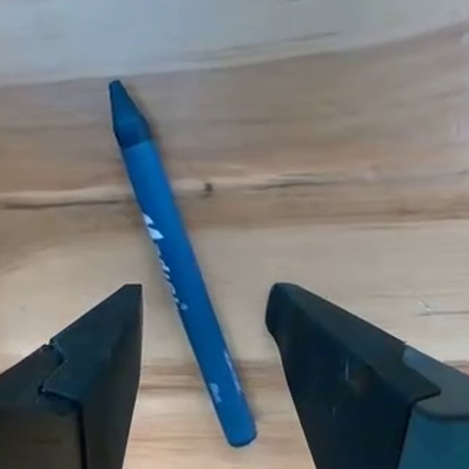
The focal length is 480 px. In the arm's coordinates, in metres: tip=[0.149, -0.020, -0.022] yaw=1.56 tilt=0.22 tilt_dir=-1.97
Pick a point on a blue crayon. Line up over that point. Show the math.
Blue crayon: at (171, 259)
Going straight down, the gripper lands at: (221, 309)
Error right in the picture ≈ -0.011 m
Error up in the picture ≈ 0.012 m
Picture right, in the arm's axes = (cos(yaw), sin(yaw)) = (cos(1.56), sin(1.56)) = (0.011, 1.000)
Picture up, in the arm's axes = (-sin(yaw), cos(yaw)) = (-1.000, 0.011)
Move = error right * picture right + error up * picture up = -0.011 * (0.011, 1.000) + 0.012 * (-1.000, 0.011) = (-0.012, -0.011) m
New position = tip + move = (0.149, -0.020) + (-0.012, -0.011) = (0.137, -0.031) m
Distance to move = sqrt((-0.012)^2 + (-0.011)^2) = 0.016 m
Already lined up (within 0.02 m)? 0.016 < 0.02, so yes
